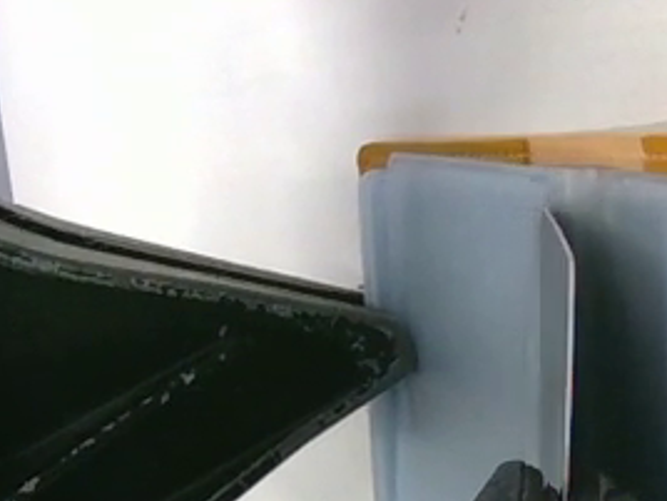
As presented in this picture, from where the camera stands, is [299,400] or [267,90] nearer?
[299,400]

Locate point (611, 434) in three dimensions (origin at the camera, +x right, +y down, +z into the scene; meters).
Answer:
(0.037, 0.025, 0.141)

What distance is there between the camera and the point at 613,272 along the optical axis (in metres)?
0.139

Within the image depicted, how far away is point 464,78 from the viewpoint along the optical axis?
217mm

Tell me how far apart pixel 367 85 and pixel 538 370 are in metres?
0.108

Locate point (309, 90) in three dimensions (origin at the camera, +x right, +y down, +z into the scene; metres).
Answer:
(-0.004, -0.039, 0.281)

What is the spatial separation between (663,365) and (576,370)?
0.074 ft

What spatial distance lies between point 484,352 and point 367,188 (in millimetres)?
49

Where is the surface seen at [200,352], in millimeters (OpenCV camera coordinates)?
(-23, 19, 201)

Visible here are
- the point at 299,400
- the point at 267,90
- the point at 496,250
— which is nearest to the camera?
the point at 496,250

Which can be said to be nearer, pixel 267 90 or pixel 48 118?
pixel 267 90

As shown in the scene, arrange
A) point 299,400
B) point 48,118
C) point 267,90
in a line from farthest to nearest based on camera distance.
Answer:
point 48,118, point 267,90, point 299,400

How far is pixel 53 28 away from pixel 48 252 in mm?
333

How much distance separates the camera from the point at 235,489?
0.204 meters

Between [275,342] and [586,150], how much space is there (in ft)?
0.223

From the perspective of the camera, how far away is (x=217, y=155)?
0.347 metres

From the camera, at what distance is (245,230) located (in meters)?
0.333

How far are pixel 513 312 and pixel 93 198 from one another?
1.091 ft

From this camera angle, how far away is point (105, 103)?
446 millimetres

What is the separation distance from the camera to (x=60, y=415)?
7.70 inches

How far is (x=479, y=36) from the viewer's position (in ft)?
0.691

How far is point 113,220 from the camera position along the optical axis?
18.16 inches
